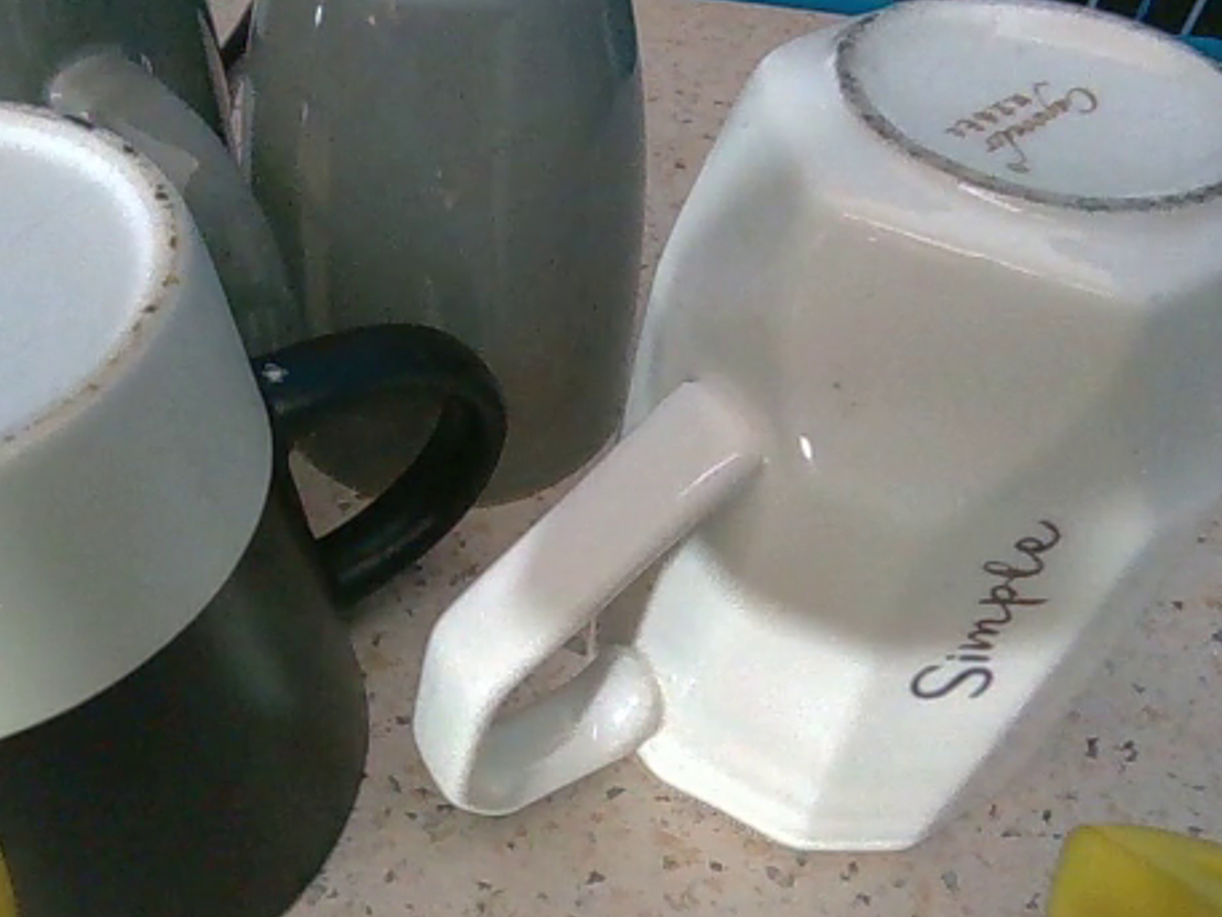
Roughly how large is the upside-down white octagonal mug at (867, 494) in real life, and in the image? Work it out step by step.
Real span ≈ 12.3 cm
Edge pixels: (695, 795), (1137, 25)
Apparent span = √((1137 − 695)² + (795 − 25)²) = 888 px
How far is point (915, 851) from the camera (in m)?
0.173
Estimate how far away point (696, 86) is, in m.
0.335
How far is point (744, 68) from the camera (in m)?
0.344
